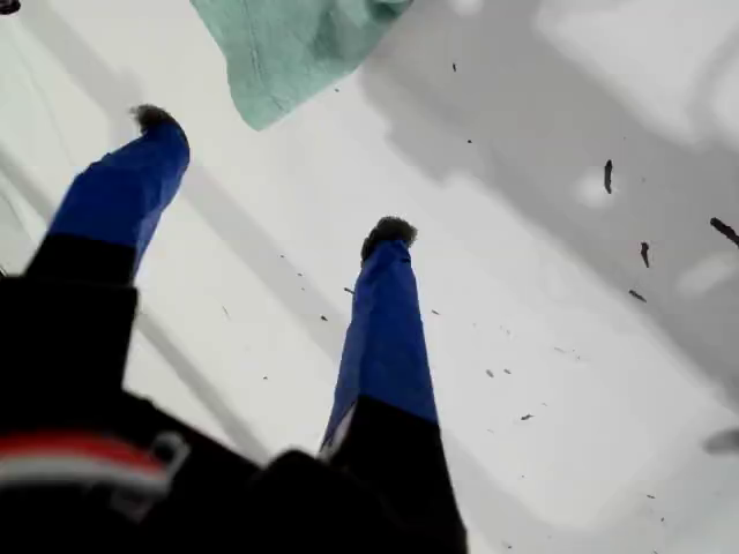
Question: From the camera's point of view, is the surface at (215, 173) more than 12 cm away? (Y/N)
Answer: Y

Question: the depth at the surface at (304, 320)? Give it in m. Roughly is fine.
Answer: 0.32 m

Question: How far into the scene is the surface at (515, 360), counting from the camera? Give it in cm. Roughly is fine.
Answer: 25 cm

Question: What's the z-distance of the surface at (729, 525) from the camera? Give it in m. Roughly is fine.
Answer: 0.23 m

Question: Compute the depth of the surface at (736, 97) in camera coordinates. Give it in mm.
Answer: 161 mm

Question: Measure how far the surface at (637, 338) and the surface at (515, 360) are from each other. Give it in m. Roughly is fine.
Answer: 0.05 m

